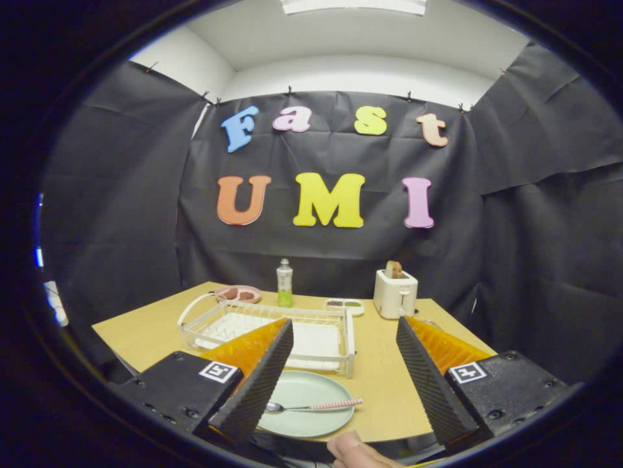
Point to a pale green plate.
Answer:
(306, 398)

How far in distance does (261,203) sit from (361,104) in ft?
2.98

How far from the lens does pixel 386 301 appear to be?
0.64 m

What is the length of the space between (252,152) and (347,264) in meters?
0.86

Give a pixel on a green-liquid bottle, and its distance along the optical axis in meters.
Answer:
[284, 283], 0.770 meters

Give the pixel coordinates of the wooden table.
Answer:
(381,383)

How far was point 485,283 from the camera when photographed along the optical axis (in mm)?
772

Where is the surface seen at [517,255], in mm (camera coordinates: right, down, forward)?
(871, 100, 559)

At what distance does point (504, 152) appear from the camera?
1.995 ft

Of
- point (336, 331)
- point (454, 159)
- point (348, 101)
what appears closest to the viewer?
point (336, 331)

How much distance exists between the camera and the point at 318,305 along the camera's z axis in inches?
31.73

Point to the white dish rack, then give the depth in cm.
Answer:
[317,339], 49.4 cm

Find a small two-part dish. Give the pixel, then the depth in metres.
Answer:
(344, 303), 0.778 metres

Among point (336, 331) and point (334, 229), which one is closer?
point (336, 331)

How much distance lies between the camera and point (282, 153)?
1046mm

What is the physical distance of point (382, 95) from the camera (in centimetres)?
100.2

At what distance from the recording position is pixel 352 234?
1.00 meters

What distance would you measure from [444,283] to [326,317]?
68.8 cm

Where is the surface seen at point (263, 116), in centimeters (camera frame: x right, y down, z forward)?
(-33.3, -81.2, 106.1)

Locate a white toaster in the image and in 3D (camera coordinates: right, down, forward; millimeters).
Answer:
[395, 292], at (275, 227, 633)

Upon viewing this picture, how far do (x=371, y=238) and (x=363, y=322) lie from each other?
1.610 feet

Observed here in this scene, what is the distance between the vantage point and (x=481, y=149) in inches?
31.93

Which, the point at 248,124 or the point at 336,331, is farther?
the point at 248,124
